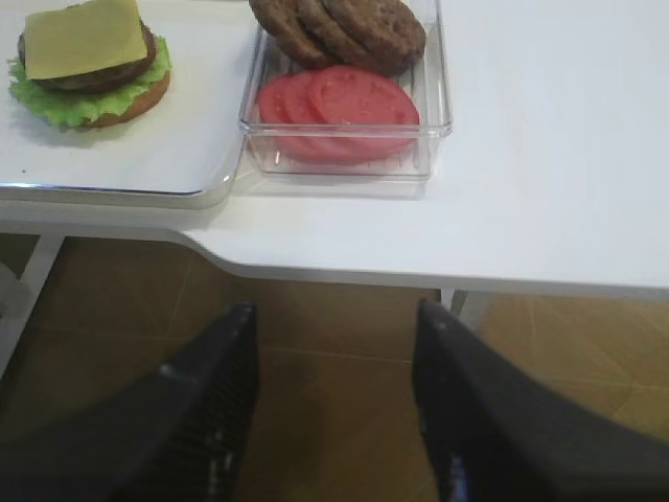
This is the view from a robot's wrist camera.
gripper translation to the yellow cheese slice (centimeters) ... left by 17.4, then up by 6.5, then forward by 29.8
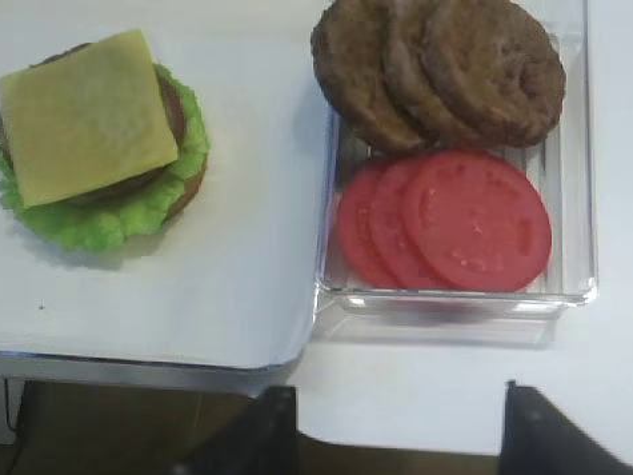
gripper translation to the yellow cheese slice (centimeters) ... left by 16.3, then up by 3.2, then forward by 25.0
